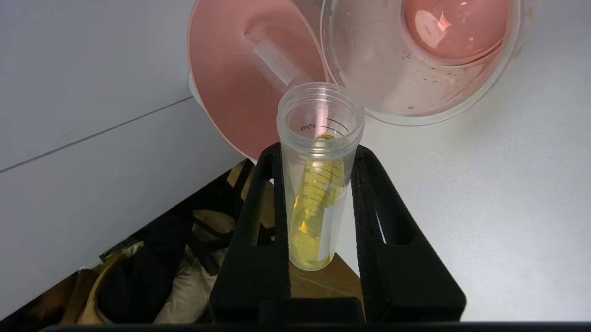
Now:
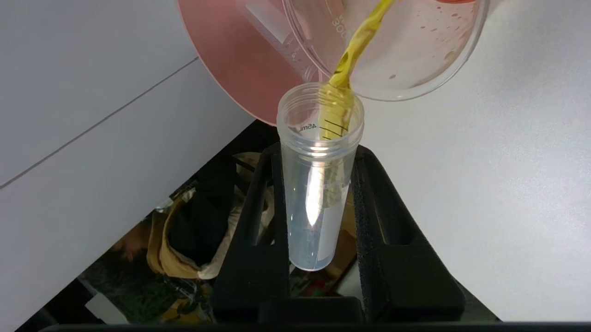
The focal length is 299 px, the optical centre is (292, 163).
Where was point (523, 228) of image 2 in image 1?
[496, 287]
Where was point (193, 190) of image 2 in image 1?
[139, 244]
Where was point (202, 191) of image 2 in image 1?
[150, 245]
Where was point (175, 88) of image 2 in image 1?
[154, 124]
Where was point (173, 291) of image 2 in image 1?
out of view
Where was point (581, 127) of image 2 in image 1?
[547, 183]
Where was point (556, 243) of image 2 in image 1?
[527, 302]
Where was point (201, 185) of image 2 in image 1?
[151, 237]
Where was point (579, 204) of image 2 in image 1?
[548, 260]
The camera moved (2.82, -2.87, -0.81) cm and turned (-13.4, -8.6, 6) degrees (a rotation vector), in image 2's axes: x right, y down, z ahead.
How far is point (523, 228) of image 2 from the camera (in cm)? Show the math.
Match in image 1: (496, 287)
Lens distortion: small
With the camera's turn undone = (496, 287) rotated by (13.4, 8.6, -6) degrees = (563, 196)
Parallax in x = 563 - 523 = 40 px
Pixels from centre = 563 - 292 = 271 px
Depth = (focal length * move right - pixels from centre * move ahead) / parallax = (299 * 2.82 - 271 * (-0.81)) / 40 = (843.18 - (-219.51)) / 40 = 1062.69 / 40 = 26.6 cm
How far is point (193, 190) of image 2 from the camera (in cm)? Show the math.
Match in image 1: (139, 244)
Lens distortion: small
With the camera's turn undone = (139, 244) rotated by (13.4, 8.6, -6) degrees = (201, 181)
Parallax in y = 181 - 190 = -9 px, too small to triangulate
Estimated depth ≈ 95.7 cm
